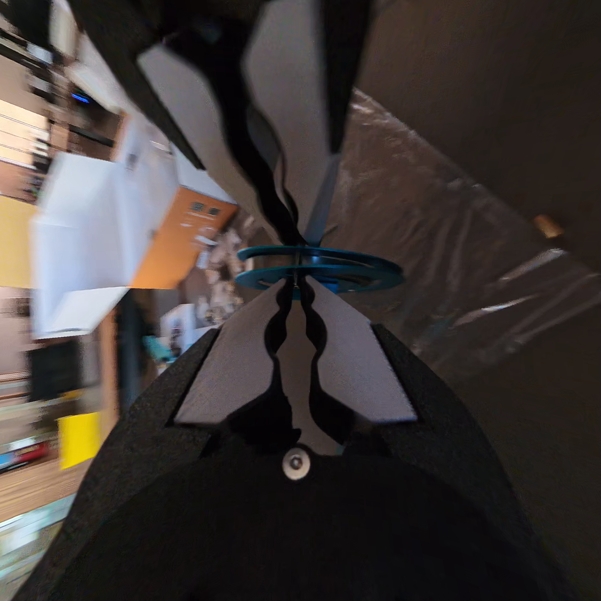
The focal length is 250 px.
Seen from the camera, the surface at (264, 68) lies at a depth of 7.6 cm.
Seen from the camera, the surface at (205, 215) lies at a depth of 36.9 cm.
The photo places the surface at (21, 313) at a depth of 482.1 cm.
The depth of the surface at (584, 329) is 14.4 cm.
The photo places the surface at (283, 254) at a depth of 14.0 cm.
A straight line from the surface at (264, 68) to the surface at (223, 198) would be 30.6 cm long.
